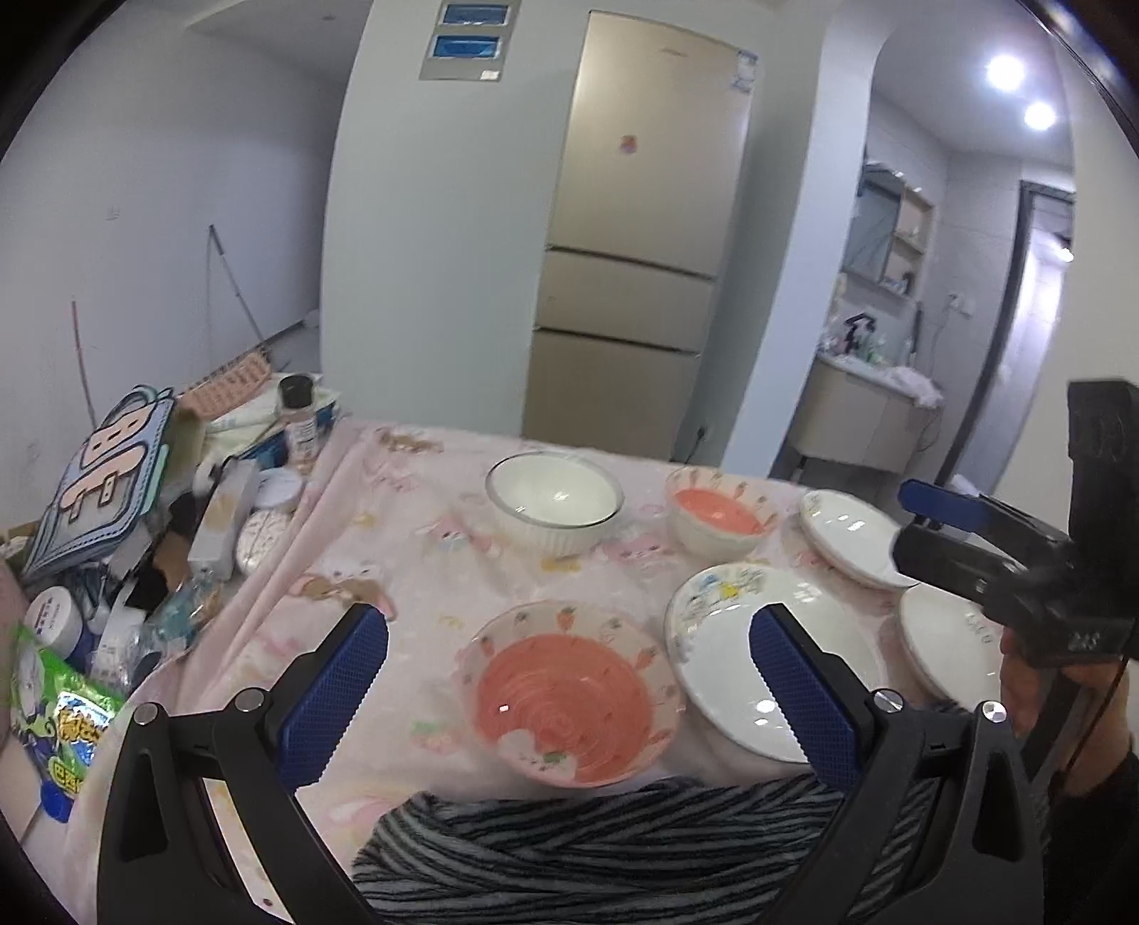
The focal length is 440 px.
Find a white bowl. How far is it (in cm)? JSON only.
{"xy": [555, 502], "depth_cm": 41.9}
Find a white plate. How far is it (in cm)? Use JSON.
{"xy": [710, 615], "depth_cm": 34.7}
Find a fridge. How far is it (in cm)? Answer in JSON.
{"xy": [611, 307], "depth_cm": 121.3}
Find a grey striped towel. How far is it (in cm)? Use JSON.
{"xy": [480, 849], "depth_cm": 14.0}
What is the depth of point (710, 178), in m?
1.007
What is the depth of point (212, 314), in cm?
198.9
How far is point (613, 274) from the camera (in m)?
1.159
